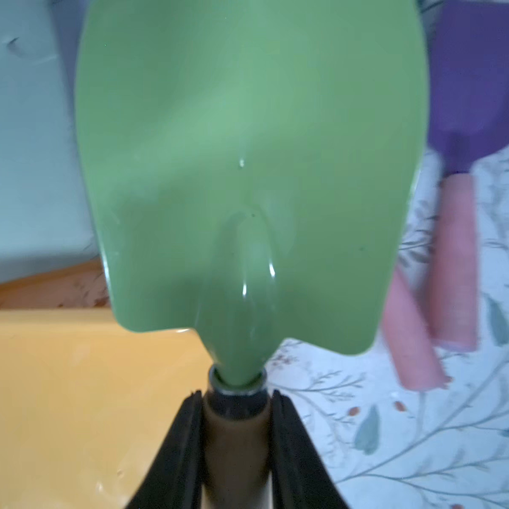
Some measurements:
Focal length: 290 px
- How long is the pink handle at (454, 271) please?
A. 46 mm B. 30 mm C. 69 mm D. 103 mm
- D
